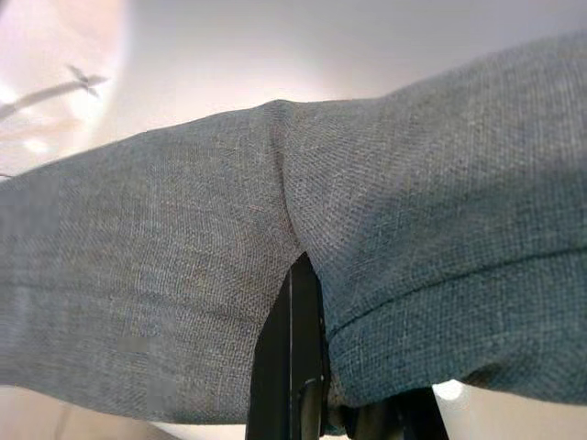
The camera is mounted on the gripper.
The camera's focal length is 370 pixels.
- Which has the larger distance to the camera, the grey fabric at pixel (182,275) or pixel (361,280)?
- In terms of distance to the camera, between the grey fabric at pixel (182,275) and pixel (361,280) the larger belongs to the grey fabric at pixel (182,275).
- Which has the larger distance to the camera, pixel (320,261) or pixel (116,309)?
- In terms of distance to the camera, between pixel (320,261) and pixel (116,309) the larger belongs to pixel (116,309).
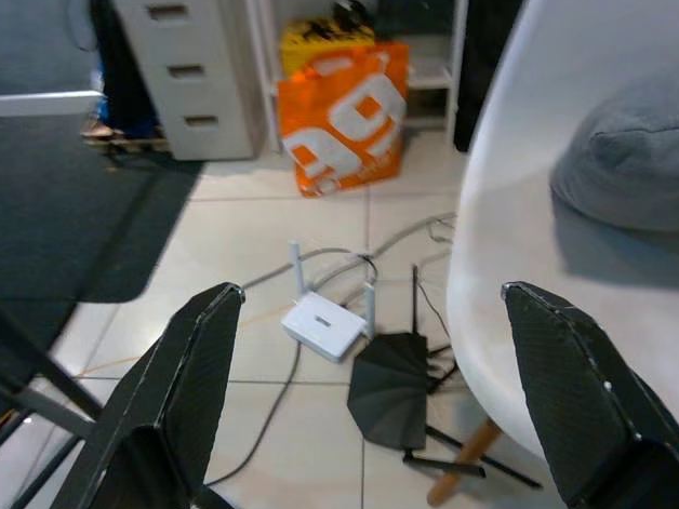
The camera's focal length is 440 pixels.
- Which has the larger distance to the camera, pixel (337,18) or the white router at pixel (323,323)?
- In terms of distance to the camera, between pixel (337,18) and the white router at pixel (323,323) the larger belongs to pixel (337,18).
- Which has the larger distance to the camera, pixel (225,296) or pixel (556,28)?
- In terms of distance to the camera, between pixel (225,296) and pixel (556,28) the larger belongs to pixel (556,28).
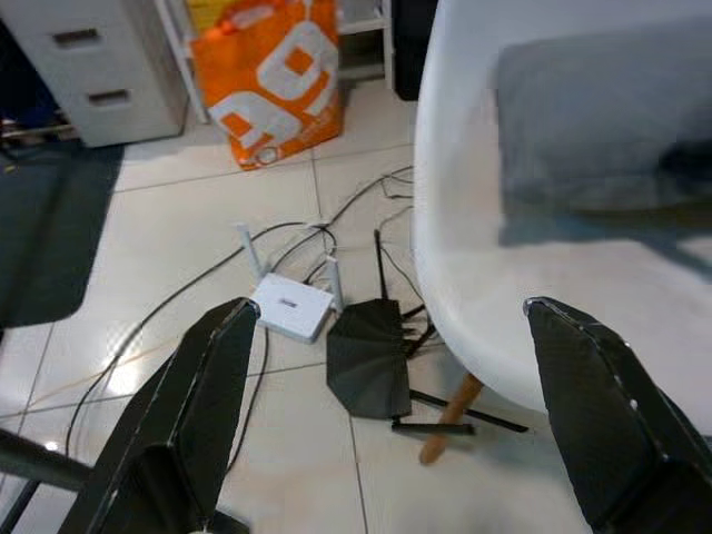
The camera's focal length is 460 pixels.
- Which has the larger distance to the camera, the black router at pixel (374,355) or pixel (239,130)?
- In terms of distance to the camera, between the black router at pixel (374,355) and pixel (239,130) the larger belongs to pixel (239,130).
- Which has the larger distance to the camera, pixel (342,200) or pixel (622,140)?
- In terms of distance to the camera, between pixel (342,200) and pixel (622,140) the larger belongs to pixel (342,200).
